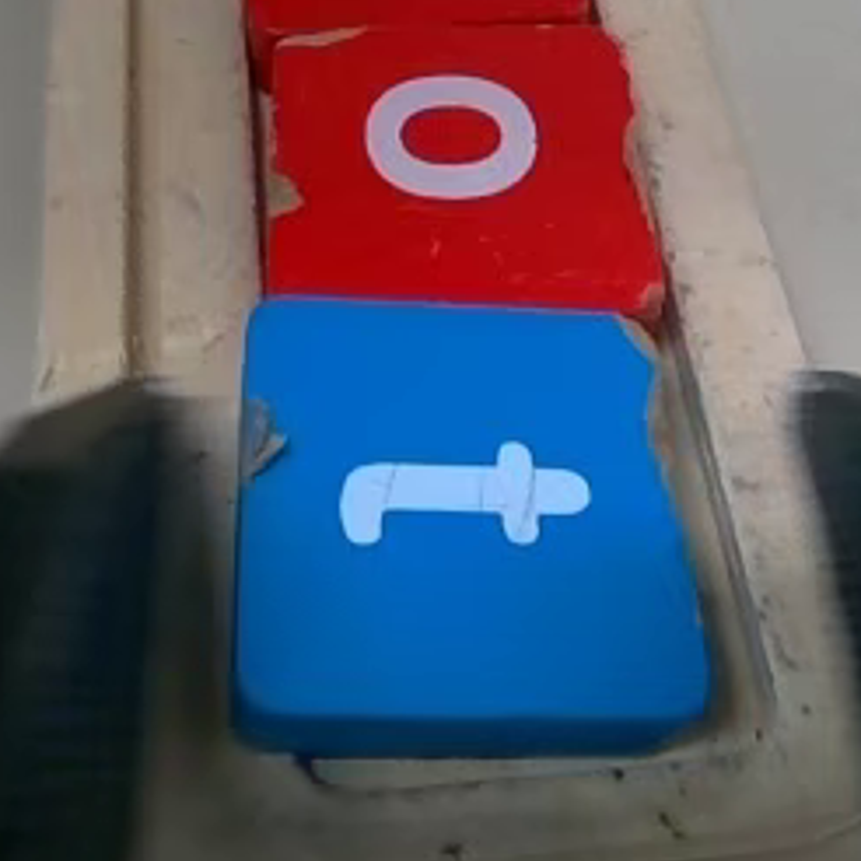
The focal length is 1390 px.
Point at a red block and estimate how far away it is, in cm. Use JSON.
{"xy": [449, 159], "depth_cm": 11.1}
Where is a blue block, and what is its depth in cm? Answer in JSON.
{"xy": [488, 603], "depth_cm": 8.7}
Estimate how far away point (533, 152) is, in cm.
11.1
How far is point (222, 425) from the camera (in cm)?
10.6
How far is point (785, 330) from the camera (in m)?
0.110
